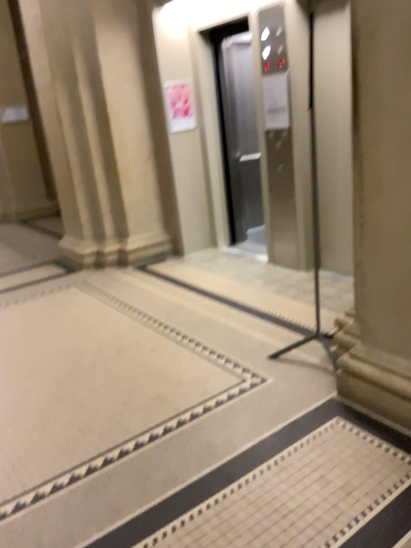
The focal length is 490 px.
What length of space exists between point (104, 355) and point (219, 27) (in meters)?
3.39

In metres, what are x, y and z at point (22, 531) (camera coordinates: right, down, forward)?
(-0.68, 0.96, 1.85)

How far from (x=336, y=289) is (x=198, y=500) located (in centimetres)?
207

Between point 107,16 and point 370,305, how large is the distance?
147 inches

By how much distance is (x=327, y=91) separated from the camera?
389 centimetres

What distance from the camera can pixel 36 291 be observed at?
433cm

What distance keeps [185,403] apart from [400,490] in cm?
108

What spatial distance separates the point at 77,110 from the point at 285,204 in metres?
2.30

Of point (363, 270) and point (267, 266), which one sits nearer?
point (363, 270)

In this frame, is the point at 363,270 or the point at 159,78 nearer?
the point at 363,270

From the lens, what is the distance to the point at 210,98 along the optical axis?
4.90 metres

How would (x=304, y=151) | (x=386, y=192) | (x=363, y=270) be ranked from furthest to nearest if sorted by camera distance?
(x=304, y=151) → (x=363, y=270) → (x=386, y=192)

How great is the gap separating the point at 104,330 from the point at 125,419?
111cm

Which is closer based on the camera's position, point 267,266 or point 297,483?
point 297,483

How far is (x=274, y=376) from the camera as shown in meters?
2.68

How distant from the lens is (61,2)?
4.62m

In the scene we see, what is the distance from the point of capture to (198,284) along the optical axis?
4.12 meters

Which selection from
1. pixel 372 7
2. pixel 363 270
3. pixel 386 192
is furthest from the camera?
pixel 363 270

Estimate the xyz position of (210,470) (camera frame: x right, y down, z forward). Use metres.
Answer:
(0.02, 0.81, 2.06)

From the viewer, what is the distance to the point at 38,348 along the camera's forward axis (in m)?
3.29

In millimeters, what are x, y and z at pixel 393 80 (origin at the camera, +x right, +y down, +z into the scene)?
(743, -764, 1925)

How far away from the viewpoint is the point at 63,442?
7.60 ft

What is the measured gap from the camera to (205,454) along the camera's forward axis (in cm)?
216
